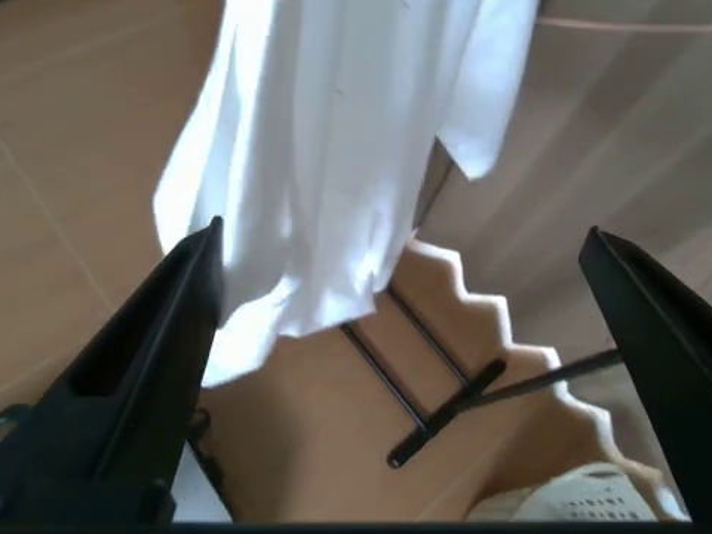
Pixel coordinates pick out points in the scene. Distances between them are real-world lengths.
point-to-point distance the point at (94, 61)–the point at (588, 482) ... 1777 mm.
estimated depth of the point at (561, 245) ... 1047 mm.
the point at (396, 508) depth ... 1155 mm.
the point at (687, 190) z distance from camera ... 717 mm.
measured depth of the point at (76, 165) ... 1386 mm.
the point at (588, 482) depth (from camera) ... 955 mm.
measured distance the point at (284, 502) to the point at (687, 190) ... 1039 mm.
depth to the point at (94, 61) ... 1526 mm.
